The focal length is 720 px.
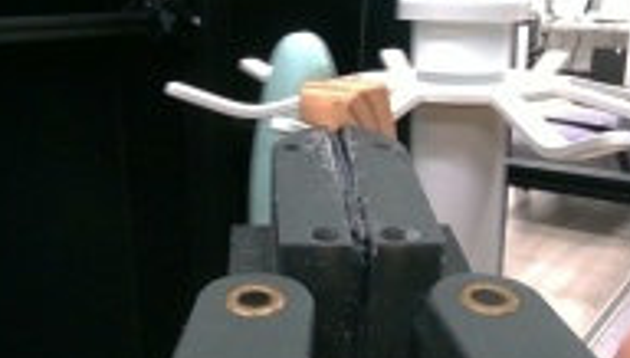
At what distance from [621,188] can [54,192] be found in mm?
933

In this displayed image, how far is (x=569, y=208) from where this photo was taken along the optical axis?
3552 millimetres

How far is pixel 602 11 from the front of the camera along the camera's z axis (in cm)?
457.9

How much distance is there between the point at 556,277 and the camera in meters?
2.73

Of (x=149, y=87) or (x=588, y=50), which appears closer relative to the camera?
(x=149, y=87)

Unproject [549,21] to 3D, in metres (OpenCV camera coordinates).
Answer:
(1.547, -1.043, 4.750)

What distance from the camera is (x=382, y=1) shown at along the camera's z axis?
4.687 ft

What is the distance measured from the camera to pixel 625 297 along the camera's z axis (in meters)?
2.56

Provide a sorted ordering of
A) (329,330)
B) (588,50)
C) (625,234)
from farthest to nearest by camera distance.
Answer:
(588,50) → (625,234) → (329,330)

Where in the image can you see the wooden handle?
[349,106]

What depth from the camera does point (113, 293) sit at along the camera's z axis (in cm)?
140.0

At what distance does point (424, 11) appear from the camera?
131mm

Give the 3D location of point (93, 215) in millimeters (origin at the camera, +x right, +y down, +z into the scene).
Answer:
(-418, 68, 1330)

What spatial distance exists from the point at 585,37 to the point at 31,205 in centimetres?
419.3

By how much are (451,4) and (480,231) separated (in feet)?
0.14

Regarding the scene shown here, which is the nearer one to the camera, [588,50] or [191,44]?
[191,44]

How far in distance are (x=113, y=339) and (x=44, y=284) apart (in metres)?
0.22

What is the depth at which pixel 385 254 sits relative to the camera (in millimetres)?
82
